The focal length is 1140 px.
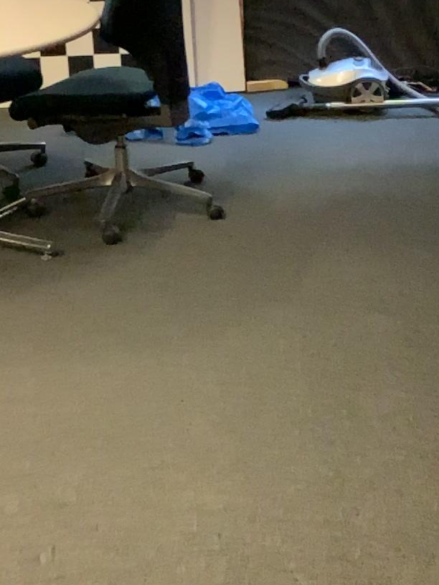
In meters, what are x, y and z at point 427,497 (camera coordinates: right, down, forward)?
(0.45, 0.44, 2.45)

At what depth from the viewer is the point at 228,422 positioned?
2.77 metres

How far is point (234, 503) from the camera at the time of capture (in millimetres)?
2477

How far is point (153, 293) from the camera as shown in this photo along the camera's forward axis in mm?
3426

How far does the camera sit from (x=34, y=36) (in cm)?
353

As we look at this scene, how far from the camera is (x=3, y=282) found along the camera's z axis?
3542 millimetres

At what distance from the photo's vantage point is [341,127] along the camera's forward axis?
4.81 m

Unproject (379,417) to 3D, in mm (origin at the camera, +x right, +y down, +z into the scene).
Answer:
(386, 300, 2757)

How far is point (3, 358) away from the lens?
310cm

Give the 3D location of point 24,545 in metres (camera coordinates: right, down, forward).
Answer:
(-0.39, 0.51, 2.37)

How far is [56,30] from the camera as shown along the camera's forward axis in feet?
11.6

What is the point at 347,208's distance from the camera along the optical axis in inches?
157
